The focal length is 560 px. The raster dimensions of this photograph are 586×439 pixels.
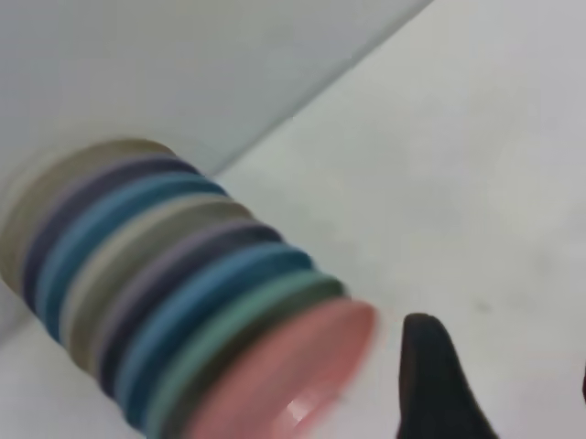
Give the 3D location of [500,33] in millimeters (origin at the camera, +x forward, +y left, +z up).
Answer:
(759, -269, 259)

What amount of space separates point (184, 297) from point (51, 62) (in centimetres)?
20.9

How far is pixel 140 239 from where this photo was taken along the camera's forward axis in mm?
395

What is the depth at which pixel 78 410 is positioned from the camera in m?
0.551

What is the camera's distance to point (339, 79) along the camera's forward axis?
0.733 metres

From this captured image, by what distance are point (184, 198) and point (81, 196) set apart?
7.5 centimetres

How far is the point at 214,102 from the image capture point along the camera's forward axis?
0.582m

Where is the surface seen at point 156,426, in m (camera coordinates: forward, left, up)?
(0.354, 0.090, -0.126)

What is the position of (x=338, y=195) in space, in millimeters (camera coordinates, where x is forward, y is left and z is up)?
(652, -46, 36)

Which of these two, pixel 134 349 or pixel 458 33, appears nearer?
pixel 134 349

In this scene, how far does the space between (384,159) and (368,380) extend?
0.865ft

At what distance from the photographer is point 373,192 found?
0.652 meters

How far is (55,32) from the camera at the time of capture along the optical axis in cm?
40.9

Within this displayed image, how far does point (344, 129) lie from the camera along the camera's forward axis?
2.284 feet

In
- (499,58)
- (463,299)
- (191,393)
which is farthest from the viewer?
(499,58)

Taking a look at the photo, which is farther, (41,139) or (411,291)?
(411,291)

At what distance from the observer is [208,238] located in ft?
1.298

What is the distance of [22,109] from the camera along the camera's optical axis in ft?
1.417

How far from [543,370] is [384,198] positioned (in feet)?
0.796

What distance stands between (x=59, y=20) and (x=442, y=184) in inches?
16.89

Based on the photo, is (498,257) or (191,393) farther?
(498,257)

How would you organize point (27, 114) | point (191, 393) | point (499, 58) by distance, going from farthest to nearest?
point (499, 58)
point (27, 114)
point (191, 393)

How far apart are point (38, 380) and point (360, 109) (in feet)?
1.562
